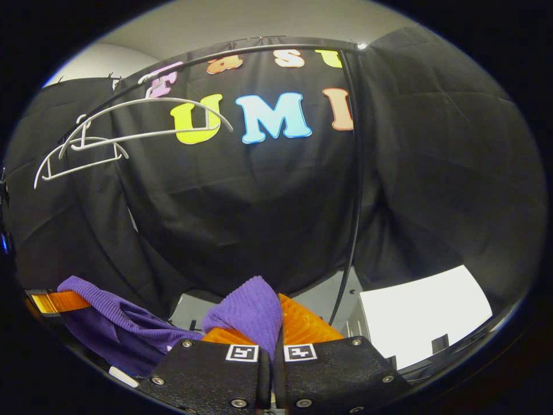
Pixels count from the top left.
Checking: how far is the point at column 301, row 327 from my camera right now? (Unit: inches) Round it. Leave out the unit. 3
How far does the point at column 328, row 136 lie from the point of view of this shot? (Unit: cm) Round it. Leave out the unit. 92
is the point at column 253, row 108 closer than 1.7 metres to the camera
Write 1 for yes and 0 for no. 1
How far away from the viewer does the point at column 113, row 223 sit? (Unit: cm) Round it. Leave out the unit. 80
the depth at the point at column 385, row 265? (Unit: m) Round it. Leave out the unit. 1.06
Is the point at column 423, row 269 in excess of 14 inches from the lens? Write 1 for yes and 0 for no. 1
